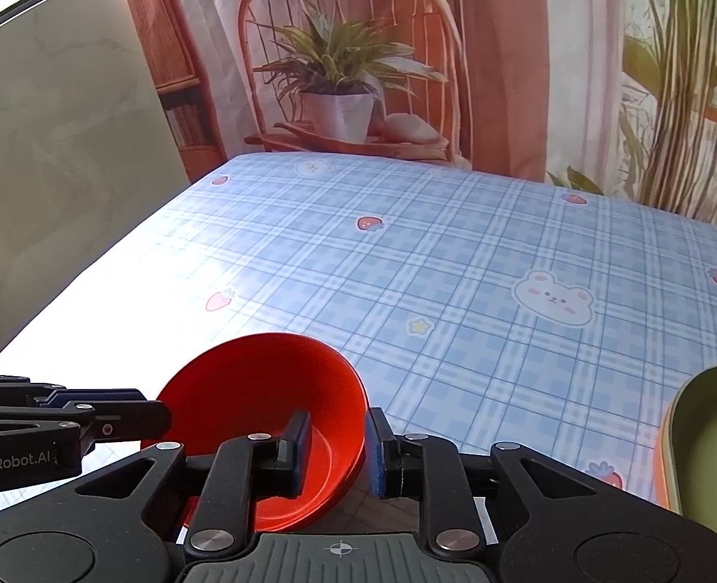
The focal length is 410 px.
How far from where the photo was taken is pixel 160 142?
978 millimetres

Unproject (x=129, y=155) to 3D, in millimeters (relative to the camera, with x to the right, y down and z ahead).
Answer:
(-626, -387, 993)

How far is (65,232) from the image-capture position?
93.6cm

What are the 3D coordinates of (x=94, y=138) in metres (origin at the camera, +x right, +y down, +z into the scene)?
(-0.693, -0.421, 0.901)

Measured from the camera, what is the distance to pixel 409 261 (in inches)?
14.19

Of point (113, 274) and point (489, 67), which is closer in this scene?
point (113, 274)

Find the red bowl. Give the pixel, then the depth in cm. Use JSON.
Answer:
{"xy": [266, 387], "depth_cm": 19.1}

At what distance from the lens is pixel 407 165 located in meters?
0.52

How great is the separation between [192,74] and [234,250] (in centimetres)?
58.8

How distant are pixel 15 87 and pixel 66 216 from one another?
0.40 meters

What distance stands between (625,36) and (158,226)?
62.6 cm

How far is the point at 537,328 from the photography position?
28.3cm

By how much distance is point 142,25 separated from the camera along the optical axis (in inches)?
27.93

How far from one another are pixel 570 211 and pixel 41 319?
2.003 ft

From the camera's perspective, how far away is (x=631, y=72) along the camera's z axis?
370 millimetres

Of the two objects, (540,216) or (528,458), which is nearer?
(528,458)

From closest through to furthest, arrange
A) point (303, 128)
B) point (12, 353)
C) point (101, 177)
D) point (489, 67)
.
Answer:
point (12, 353)
point (489, 67)
point (303, 128)
point (101, 177)

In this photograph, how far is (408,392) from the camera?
26.1 centimetres
